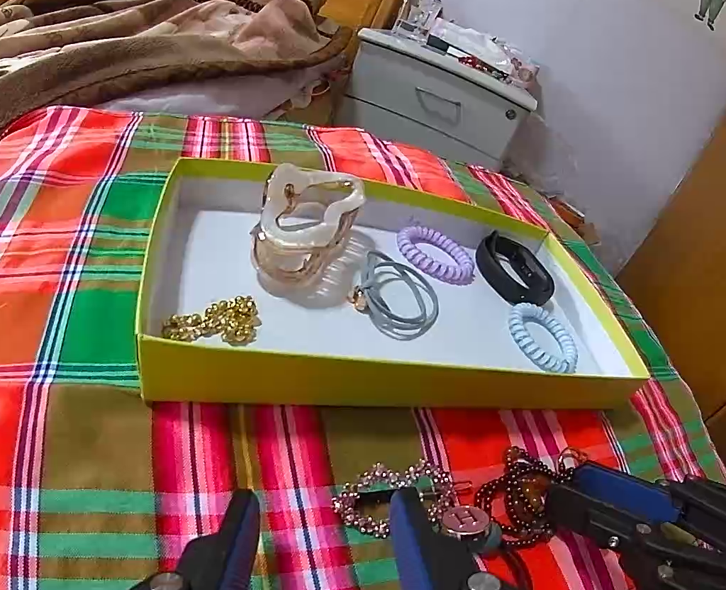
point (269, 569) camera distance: 12 cm.
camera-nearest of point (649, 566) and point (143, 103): Point (649, 566).
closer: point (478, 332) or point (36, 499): Point (36, 499).
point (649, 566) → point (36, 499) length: 21 cm.
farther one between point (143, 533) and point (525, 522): Point (525, 522).
